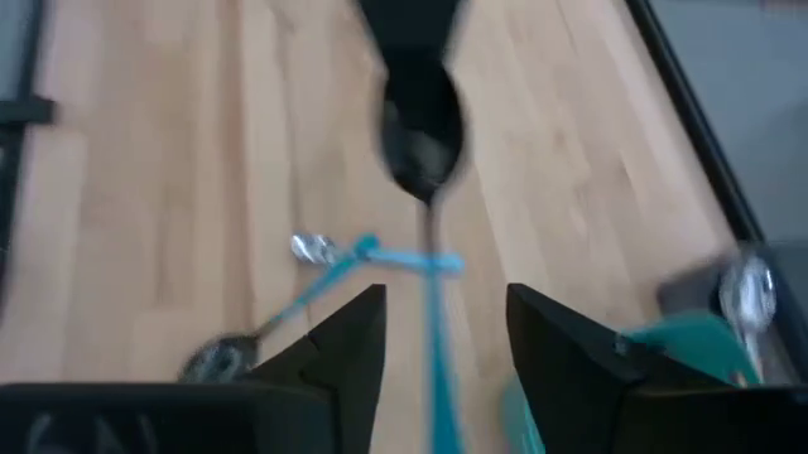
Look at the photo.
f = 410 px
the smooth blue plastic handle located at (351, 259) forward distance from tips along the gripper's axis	0.25m
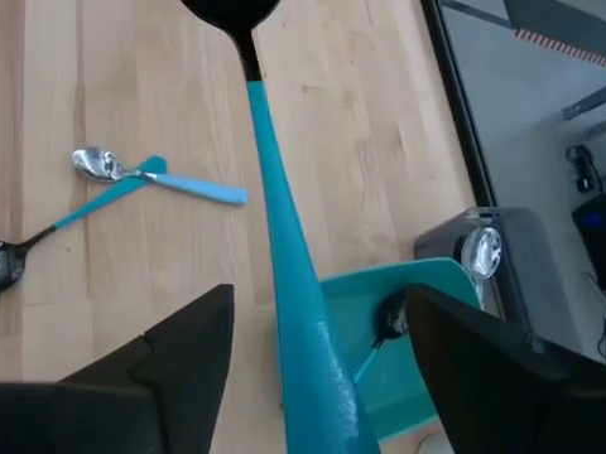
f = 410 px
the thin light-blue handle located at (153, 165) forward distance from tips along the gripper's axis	0.28m
